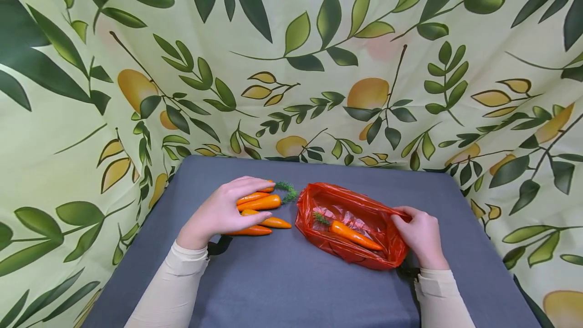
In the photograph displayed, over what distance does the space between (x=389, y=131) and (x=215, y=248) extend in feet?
1.975

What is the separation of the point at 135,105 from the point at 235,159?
36.7 centimetres

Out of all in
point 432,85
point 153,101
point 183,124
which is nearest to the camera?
point 432,85

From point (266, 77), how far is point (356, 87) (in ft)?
0.741

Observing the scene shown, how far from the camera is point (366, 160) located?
30.94 inches

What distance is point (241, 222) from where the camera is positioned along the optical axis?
0.393m

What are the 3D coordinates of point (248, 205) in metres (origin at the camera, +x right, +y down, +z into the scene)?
(-0.124, 0.137, 0.629)

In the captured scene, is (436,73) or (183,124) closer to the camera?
(436,73)

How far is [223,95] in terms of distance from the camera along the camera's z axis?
1.819ft

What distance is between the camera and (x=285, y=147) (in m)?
0.745

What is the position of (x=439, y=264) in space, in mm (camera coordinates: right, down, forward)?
(314, 233, 444)

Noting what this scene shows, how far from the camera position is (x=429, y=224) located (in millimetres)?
481

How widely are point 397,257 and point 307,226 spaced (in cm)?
22.3

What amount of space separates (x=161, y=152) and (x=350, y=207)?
1.925 feet

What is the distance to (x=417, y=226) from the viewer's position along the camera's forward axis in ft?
1.604

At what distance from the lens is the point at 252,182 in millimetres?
423

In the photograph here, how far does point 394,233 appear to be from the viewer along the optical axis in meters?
0.541

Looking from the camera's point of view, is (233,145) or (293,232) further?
(233,145)

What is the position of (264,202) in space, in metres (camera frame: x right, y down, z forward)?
(-0.077, 0.126, 0.627)

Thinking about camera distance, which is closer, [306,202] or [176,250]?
[176,250]

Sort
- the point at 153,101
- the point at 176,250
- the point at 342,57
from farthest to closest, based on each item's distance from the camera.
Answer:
1. the point at 153,101
2. the point at 342,57
3. the point at 176,250

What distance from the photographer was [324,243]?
0.574 meters

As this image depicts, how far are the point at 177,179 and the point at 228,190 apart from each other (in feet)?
1.427
